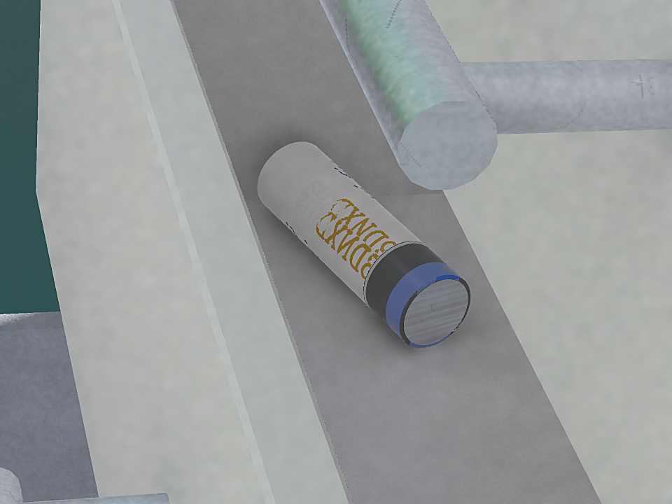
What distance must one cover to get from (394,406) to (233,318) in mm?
181

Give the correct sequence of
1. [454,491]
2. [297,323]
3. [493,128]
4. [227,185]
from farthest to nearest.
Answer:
[297,323], [454,491], [227,185], [493,128]

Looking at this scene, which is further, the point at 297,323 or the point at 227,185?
the point at 297,323

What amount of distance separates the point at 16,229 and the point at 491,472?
1.789 feet

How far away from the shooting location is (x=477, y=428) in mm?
492

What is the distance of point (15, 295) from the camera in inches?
39.69

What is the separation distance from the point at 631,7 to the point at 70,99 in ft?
0.82

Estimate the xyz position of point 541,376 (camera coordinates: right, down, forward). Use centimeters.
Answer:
(2.8, 1.7, 28.4)

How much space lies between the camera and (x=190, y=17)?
53.3 cm

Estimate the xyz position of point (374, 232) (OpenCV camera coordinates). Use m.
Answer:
(0.010, -0.005, 0.522)

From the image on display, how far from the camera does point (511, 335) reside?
52.6cm

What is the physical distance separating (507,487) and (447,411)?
0.03 metres

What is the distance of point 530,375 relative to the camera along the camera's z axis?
51.2 cm

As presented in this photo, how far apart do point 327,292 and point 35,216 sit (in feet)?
1.56

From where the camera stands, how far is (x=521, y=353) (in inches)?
20.47

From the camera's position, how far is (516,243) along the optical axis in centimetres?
29.2

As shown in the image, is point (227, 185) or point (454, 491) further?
point (454, 491)

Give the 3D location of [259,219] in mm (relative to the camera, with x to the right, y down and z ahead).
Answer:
(-20, -9, 560)

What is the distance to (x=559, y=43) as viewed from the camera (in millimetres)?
272

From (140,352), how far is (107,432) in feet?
0.18

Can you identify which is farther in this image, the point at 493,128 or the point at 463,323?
the point at 463,323

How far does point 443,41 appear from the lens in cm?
23.0

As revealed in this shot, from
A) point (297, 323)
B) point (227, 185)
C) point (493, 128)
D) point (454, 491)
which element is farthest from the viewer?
point (297, 323)
